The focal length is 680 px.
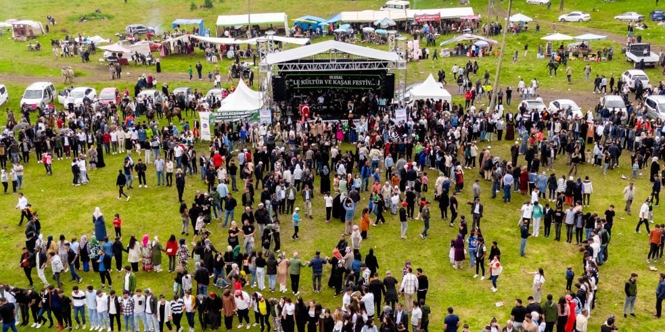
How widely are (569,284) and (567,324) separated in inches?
90.4

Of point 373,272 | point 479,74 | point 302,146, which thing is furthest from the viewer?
point 479,74

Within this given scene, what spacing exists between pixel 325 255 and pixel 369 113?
43.2 feet

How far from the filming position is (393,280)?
15277 mm

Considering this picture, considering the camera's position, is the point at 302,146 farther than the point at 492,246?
Yes

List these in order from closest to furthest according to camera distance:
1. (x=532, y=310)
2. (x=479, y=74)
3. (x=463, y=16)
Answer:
(x=532, y=310) → (x=479, y=74) → (x=463, y=16)

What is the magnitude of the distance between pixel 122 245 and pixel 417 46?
31.0 metres

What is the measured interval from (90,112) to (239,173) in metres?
9.47

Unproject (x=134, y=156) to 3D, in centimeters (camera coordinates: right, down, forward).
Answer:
(-805, -39, 2809)

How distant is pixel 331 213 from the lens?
2150cm

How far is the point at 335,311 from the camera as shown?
14953 millimetres

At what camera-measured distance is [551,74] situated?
40.4 m

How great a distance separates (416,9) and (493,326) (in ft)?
182

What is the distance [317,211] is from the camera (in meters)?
22.4

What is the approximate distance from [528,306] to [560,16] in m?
48.8

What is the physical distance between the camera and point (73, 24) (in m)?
61.1

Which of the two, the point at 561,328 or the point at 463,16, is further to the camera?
the point at 463,16

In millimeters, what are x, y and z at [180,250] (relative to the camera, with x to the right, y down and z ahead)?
(-3858, 2145, 17541)

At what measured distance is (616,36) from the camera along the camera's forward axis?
49.8m

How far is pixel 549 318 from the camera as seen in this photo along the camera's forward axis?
1399 cm

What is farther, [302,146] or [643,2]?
[643,2]

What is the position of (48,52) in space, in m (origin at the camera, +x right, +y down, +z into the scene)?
(-20.87, -8.36, 50.93)

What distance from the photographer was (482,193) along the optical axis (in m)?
23.5
